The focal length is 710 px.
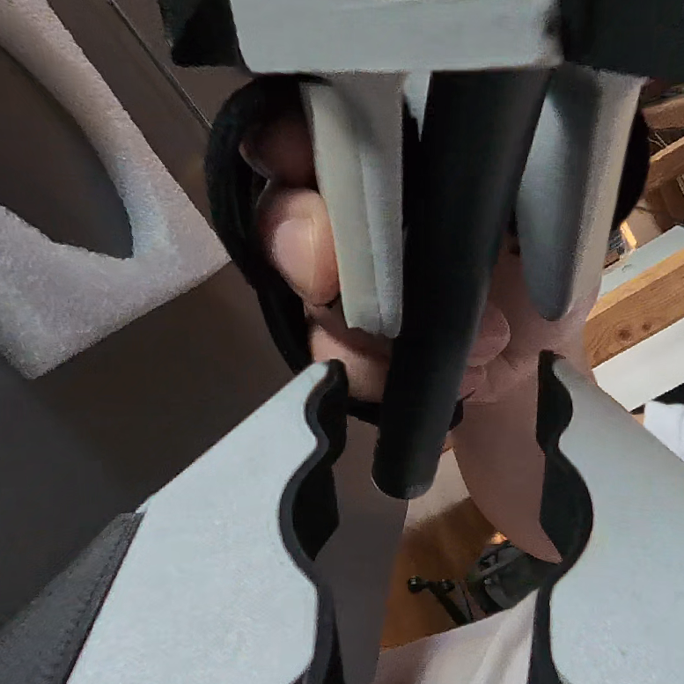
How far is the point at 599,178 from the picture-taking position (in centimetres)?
10.8

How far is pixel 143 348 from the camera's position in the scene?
8.33 inches

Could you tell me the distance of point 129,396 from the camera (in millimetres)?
193

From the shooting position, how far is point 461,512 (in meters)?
4.348
